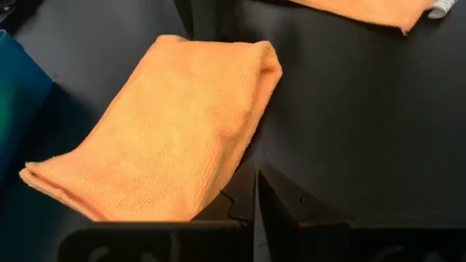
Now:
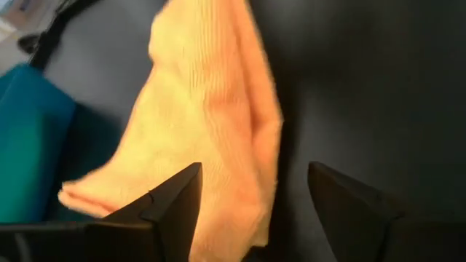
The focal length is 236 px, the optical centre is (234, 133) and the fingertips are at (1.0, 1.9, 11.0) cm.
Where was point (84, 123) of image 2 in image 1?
[59, 105]
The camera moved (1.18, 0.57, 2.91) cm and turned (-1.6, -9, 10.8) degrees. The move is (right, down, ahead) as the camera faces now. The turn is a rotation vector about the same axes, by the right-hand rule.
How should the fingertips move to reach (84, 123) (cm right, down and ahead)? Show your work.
Same point in image 1: (59, 105)
Lens distortion: small
Corrected for the turn = (59, 105) rotated by (1.6, 9, -10.8) degrees = (108, 128)
Parallax in x = 108 - 84 = 24 px
Pixels from centre = 108 - 234 = -126 px
Depth = (focal length * move right - pixels from centre * move ahead) / parallax = (236 * 1.18 - (-126) * 2.91) / 24 = (278.48 - (-366.66)) / 24 = 645.14 / 24 = 26.9 cm
Right of the camera ~ -17.3 cm
Down from the camera ~ -1.2 cm
Offset = (right, down, depth) - fingertips = (-17.3, -1.2, 26.9) - (1.0, 1.9, 11.0) = (-18.3, -3.1, 15.9) cm
If I closed now, would that point be between the fingertips? no
